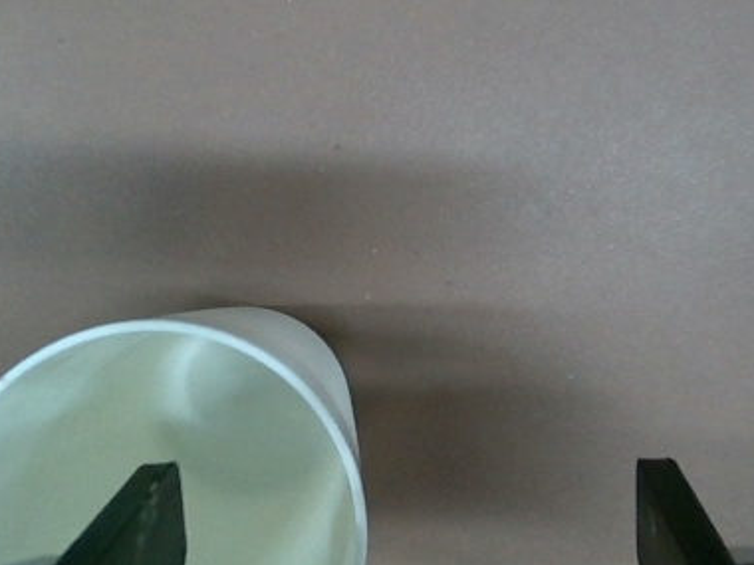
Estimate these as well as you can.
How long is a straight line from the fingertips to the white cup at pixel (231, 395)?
about 2.7 inches
